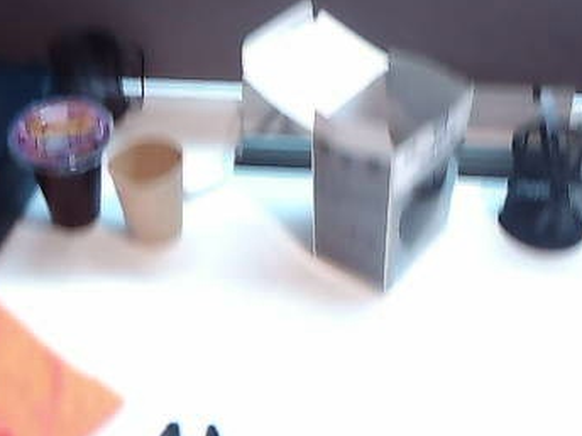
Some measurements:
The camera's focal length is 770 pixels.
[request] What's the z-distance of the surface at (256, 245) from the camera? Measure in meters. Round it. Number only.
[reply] 0.76
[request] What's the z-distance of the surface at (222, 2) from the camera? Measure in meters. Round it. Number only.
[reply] 0.83
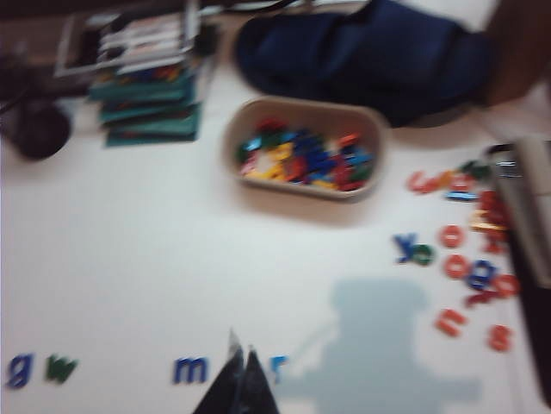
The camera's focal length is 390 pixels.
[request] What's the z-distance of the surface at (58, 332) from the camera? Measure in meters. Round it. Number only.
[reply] 0.44
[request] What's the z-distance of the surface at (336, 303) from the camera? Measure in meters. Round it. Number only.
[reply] 0.42
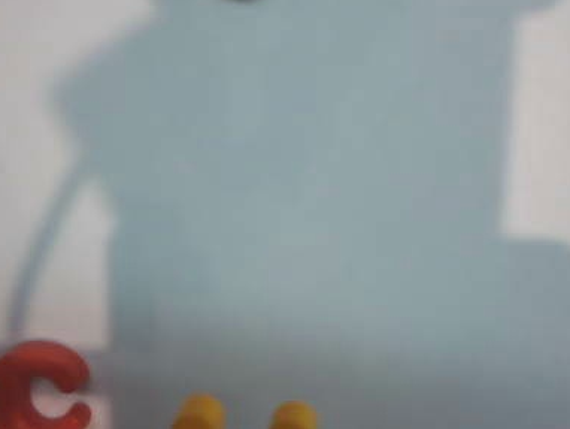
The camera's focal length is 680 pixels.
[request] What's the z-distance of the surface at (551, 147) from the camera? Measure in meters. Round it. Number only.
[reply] 0.13
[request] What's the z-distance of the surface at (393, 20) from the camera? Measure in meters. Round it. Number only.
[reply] 0.13
